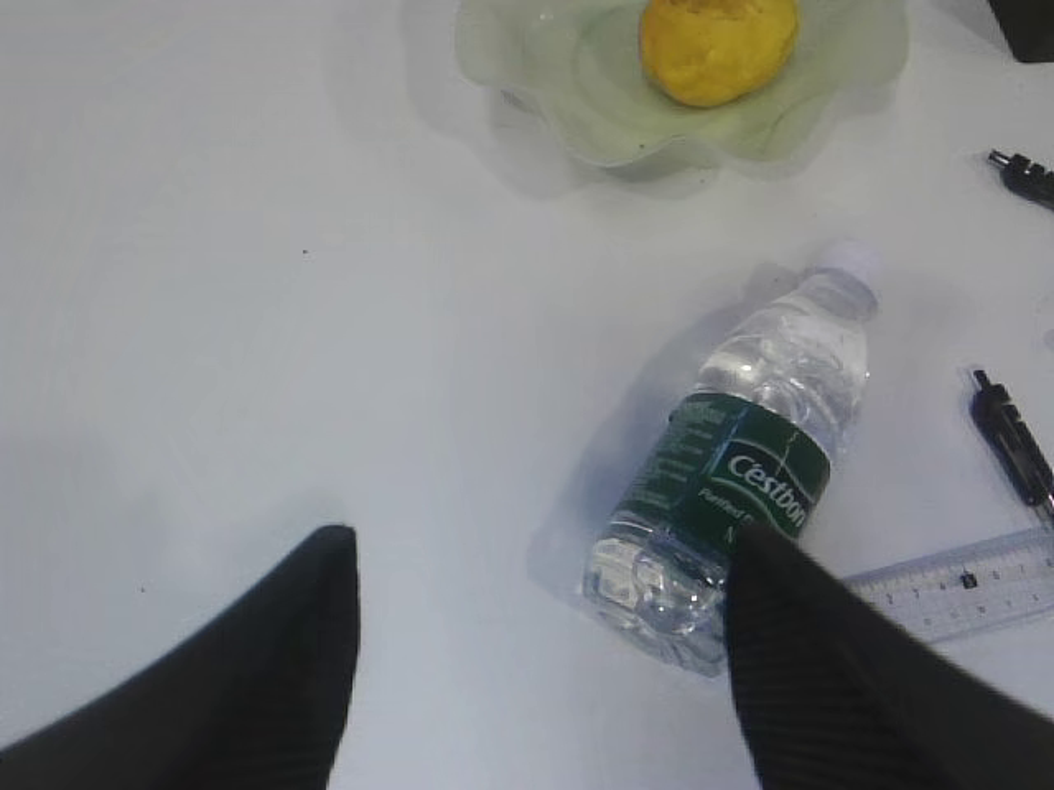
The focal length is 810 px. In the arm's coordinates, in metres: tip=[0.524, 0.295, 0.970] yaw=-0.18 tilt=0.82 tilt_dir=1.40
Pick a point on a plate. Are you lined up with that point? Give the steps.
Plate: at (596, 104)
Spot straight below the gripper: (537, 692)
Error right in the picture ≈ 0.028 m
Error up in the picture ≈ 0.283 m
Picture right, in the arm's axes = (cos(yaw), sin(yaw)) = (cos(-0.18), sin(-0.18)) = (0.984, -0.179)
Picture up, in the arm's axes = (-sin(yaw), cos(yaw)) = (0.179, 0.984)
Move = error right · picture right + error up · picture up = 0.028 · (0.984, -0.179) + 0.283 · (0.179, 0.984) = (0.078, 0.273) m
New position = tip + move = (0.524, 0.295) + (0.078, 0.273) = (0.602, 0.568) m
Distance to move = √(0.078² + 0.273²) = 0.284 m
Lined up (within 0.02 m)? 0.284 ≥ 0.02, so no
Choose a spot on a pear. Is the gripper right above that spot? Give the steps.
Pear: at (715, 41)
Spot straight below the gripper: (537, 692)
Error right in the picture ≈ 0.078 m
Error up in the picture ≈ 0.272 m
Picture right, in the arm's axes = (cos(yaw), sin(yaw)) = (cos(-0.18), sin(-0.18)) = (0.984, -0.179)
Picture up, in the arm's axes = (-sin(yaw), cos(yaw)) = (0.179, 0.984)
Move = error right · picture right + error up · picture up = 0.078 · (0.984, -0.179) + 0.272 · (0.179, 0.984) = (0.125, 0.254) m
New position = tip + move = (0.524, 0.295) + (0.125, 0.254) = (0.649, 0.549) m
Distance to move = √(0.125² + 0.254²) = 0.283 m
Lined up (within 0.02 m)? 0.283 ≥ 0.02, so no
